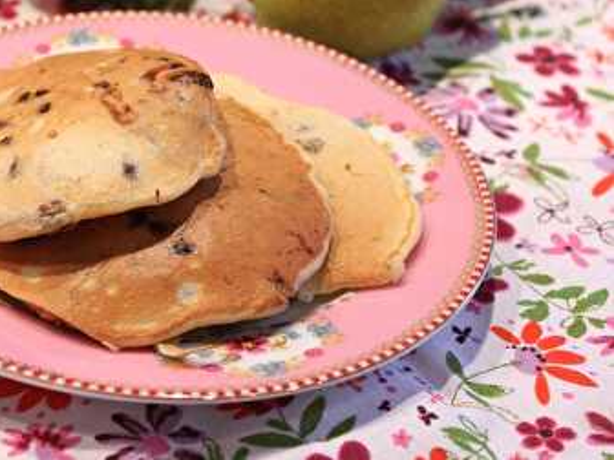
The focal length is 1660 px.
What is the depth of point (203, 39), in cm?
59.1
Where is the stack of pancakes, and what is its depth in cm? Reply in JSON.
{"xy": [141, 192], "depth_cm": 45.4}
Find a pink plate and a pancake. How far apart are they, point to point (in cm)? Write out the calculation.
Pink plate: pixel (216, 369), depth ≈ 44.5 cm
Pancake: pixel (176, 250), depth ≈ 46.0 cm
Difference in the image plane ≈ 3.3 cm
Depth difference = 46.0 - 44.5 = 1.5 cm
Total distance = sqrt(difference in the image plane^2 + depth difference^2) = sqrt(3.3^2 + 1.5^2) = 3.6 cm
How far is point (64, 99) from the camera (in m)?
0.485
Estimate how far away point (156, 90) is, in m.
0.481
